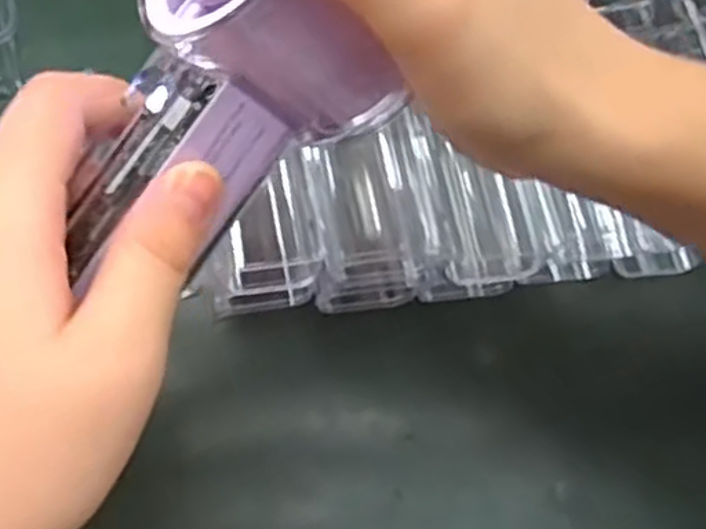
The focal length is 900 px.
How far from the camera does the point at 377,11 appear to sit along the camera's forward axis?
0.184 metres

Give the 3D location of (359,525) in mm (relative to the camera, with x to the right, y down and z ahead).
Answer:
(0, 94, 351)

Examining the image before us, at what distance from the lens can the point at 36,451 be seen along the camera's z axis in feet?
0.603

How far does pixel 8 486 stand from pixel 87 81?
10.0 centimetres

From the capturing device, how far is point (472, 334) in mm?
388

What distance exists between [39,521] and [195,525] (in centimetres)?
15.9

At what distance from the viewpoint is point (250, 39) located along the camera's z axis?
0.204 metres

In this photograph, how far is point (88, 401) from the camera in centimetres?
18.7

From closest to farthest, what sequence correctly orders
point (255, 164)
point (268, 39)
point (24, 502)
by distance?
point (24, 502) → point (268, 39) → point (255, 164)

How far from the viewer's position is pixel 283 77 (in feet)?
0.703

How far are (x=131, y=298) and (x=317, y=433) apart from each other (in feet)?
0.583

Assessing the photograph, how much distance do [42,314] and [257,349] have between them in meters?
0.185

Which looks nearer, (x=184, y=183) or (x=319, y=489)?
(x=184, y=183)

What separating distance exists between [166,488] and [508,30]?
0.723ft

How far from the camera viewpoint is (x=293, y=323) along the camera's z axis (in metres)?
0.369

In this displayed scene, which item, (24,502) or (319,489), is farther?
(319,489)

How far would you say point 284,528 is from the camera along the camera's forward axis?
34.7 cm

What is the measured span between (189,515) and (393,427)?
84mm

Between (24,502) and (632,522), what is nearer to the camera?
(24,502)

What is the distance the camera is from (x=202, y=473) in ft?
1.137

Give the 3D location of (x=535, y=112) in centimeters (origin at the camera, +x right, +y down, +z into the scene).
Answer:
(4.0, -3.5, 20.8)

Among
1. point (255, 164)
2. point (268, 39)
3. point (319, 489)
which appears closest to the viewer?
point (268, 39)

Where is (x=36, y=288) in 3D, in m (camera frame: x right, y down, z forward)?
(-0.066, 0.005, 0.184)
